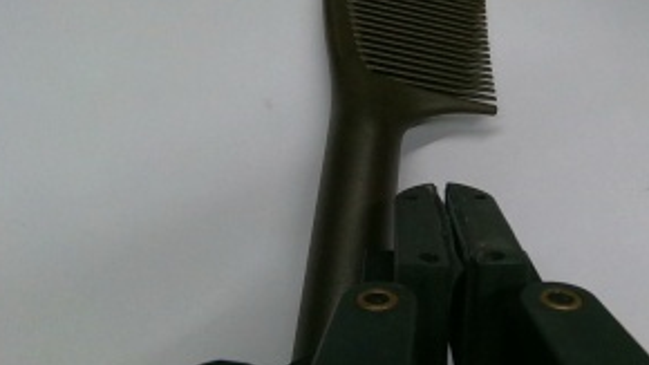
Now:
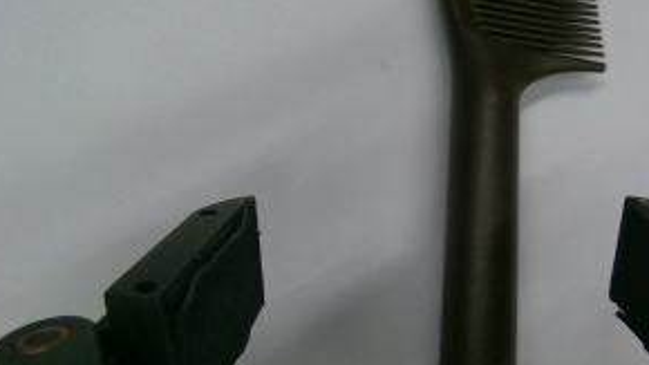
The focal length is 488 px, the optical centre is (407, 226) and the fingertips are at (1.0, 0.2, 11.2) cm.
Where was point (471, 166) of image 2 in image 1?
[339, 196]
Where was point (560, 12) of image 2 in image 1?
[451, 58]
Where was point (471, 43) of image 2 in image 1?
[350, 77]
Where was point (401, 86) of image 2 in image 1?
[282, 122]
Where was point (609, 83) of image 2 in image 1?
[506, 131]
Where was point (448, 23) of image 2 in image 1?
[333, 60]
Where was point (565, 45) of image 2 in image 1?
[454, 88]
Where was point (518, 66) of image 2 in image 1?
[401, 101]
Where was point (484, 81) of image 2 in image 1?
[362, 112]
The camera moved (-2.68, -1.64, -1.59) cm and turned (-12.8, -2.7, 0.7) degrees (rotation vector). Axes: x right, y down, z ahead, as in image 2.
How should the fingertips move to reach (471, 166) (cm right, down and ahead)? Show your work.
In image 1: (339, 196)
Lens distortion: small
With the camera's turn undone = (339, 196) rotated by (12.8, 2.7, -0.7) degrees = (359, 84)
Parallax in x = 359 − 471 = -112 px
Pixels from centre = 359 − 407 = -48 px
Depth = (focal length × move right − pixels from centre × move ahead) ÷ parallax = (488 × (-2.68) − (-48) × (-1.59)) ÷ (-112) = (-1307.84 − 76.32) ÷ (-112) = -1384.16 ÷ (-112) = 12.4 cm
Right of the camera = (x − centre x) × depth ÷ focal length = (471 − 407) × 12.4 ÷ 488 = 1.6 cm
Down from the camera = (y − centre y) × depth ÷ focal length = (166 − 226) × 12.4 ÷ 488 = -1.5 cm
Offset = (right, down, depth) − fingertips = (1.6, -1.5, 12.4) − (1.0, 0.2, 11.2) = (0.6, -1.7, 1.2) cm
Between the fingers? no
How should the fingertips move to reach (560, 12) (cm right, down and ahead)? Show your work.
In image 1: (451, 58)
Lens distortion: small
With the camera's turn undone = (451, 58) rotated by (12.8, 2.7, -0.7) degrees = (478, -79)
Parallax in y = -79 − 12 = -91 px
Pixels from centre = -79 − 226 = -305 px
Depth = (focal length × move down − pixels from centre × move ahead) ÷ parallax = (488 × (-1.64) − (-305) × (-1.59)) ÷ (-91) = (-800.32 − 484.95) ÷ (-91) = -1285.27 ÷ (-91) = 14.1 cm
Right of the camera = (x − centre x) × depth ÷ focal length = (560 − 407) × 14.1 ÷ 488 = 4.4 cm
Down from the camera = (y − centre y) × depth ÷ focal length = (12 − 226) × 14.1 ÷ 488 = -6.2 cm
Offset = (right, down, depth) − fingertips = (4.4, -6.2, 14.1) − (1.0, 0.2, 11.2) = (3.4, -6.4, 2.9) cm
Between the fingers? no
